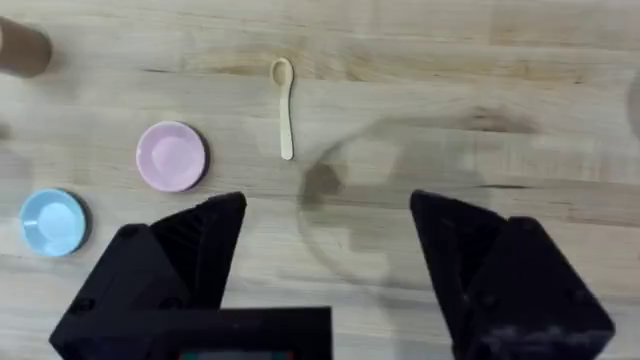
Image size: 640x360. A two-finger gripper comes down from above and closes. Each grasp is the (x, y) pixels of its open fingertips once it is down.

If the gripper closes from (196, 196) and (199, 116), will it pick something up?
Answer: No

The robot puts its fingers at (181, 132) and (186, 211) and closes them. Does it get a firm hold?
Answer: No

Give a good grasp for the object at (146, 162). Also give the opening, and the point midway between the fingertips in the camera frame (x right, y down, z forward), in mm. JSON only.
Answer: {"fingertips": [[173, 116], [175, 196]], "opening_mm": 90, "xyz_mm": [-170, -21, 414]}

